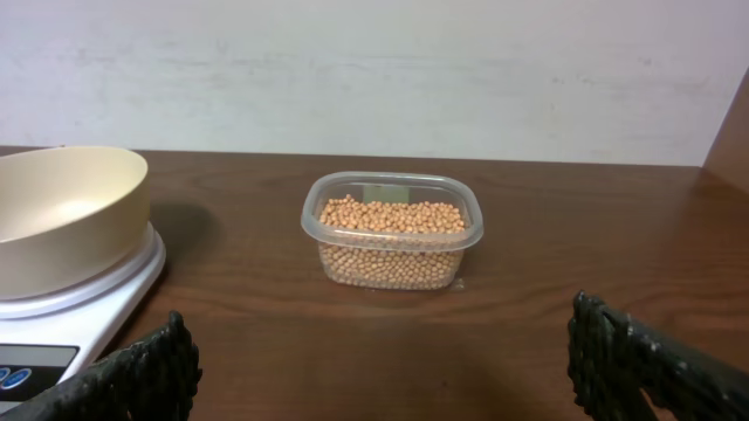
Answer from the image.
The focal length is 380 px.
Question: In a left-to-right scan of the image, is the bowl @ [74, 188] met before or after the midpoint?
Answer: Before.

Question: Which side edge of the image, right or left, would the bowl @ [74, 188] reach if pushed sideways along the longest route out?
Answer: Right.

